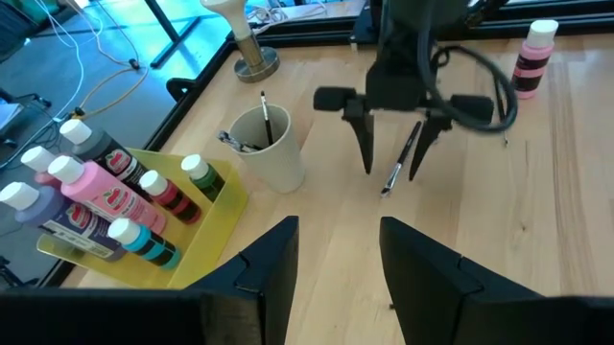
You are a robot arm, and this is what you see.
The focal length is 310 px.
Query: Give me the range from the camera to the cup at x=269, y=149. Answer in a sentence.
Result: I'd say 0.358 meters.
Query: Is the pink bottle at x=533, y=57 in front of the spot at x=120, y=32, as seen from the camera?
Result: yes
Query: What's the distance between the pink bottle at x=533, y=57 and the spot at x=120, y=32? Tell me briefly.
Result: Approximately 4.175 meters.
